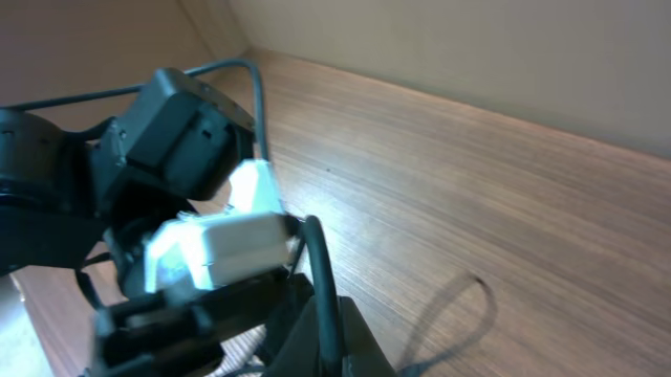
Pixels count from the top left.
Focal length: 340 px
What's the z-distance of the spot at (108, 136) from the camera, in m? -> Close to 0.204 meters.
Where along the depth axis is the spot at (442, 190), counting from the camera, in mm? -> Roughly 541 millimeters.
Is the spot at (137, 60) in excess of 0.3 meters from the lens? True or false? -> True.
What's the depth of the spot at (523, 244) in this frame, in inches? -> Approximately 18.1 inches.
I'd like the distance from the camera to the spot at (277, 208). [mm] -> I'd say 154 millimeters.
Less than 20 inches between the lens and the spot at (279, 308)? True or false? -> True.
